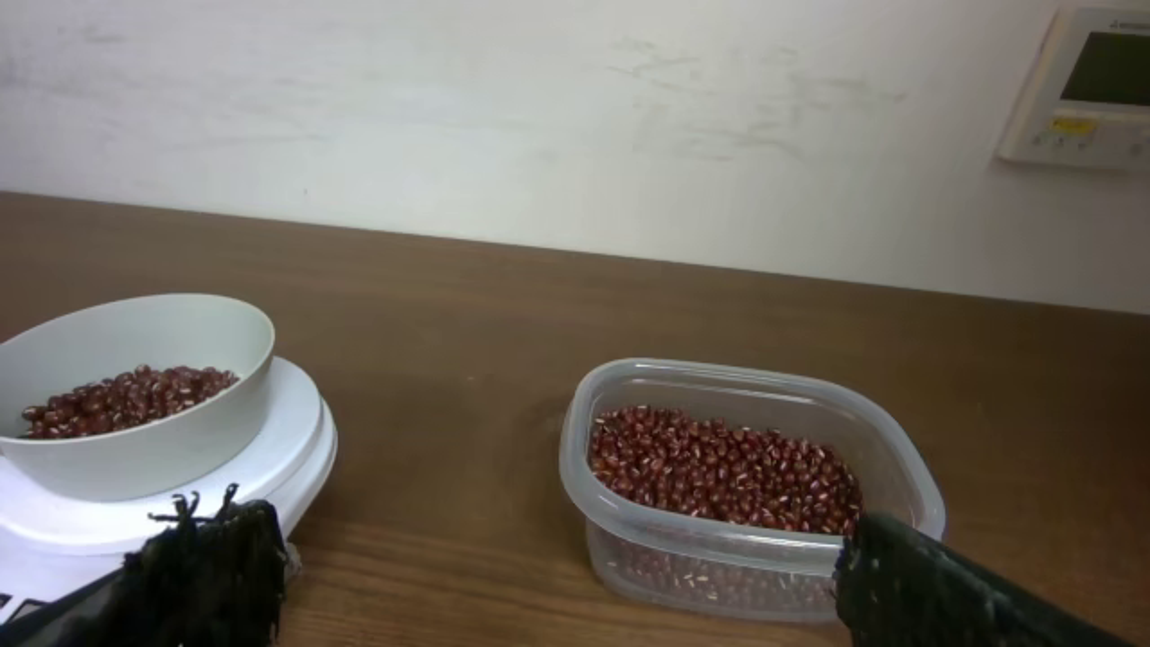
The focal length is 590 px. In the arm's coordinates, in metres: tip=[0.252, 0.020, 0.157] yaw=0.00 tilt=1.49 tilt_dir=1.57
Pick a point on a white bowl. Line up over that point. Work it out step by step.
White bowl: pixel (166, 331)
Going straight down, the gripper lands: below the picture
Gap right in the picture: about -0.218 m
Gap up in the picture: about 0.205 m
Picture right, in the arm's axes = (cos(yaw), sin(yaw)) = (cos(0.00), sin(0.00)) = (1.000, 0.000)
Picture up, in the arm's axes = (-sin(yaw), cos(yaw)) = (0.000, 1.000)
Move = gap right * picture right + gap up * picture up = -0.218 * (1.000, 0.000) + 0.205 * (0.000, 1.000) = (-0.218, 0.205) m
New position = tip + move = (0.252, 0.020) + (-0.218, 0.205) = (0.034, 0.225) m
Length of the move = sqrt((-0.218)^2 + 0.205^2) = 0.299 m
Already lined up (within 0.02 m)? 0.299 >= 0.02, so no
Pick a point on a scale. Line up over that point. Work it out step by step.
Scale: pixel (69, 538)
Going straight down, the gripper lands: below the picture
Gap right in the picture: about -0.202 m
Gap up in the picture: about 0.098 m
Picture right, in the arm's axes = (cos(yaw), sin(yaw)) = (cos(0.00), sin(0.00)) = (1.000, 0.000)
Picture up, in the arm's axes = (-sin(yaw), cos(yaw)) = (0.000, 1.000)
Move = gap right * picture right + gap up * picture up = -0.202 * (1.000, 0.000) + 0.098 * (0.000, 1.000) = (-0.202, 0.098) m
New position = tip + move = (0.252, 0.020) + (-0.202, 0.098) = (0.050, 0.118) m
Length of the move = sqrt((-0.202)^2 + 0.098^2) = 0.225 m
Already lined up (within 0.02 m)? 0.225 >= 0.02, so no
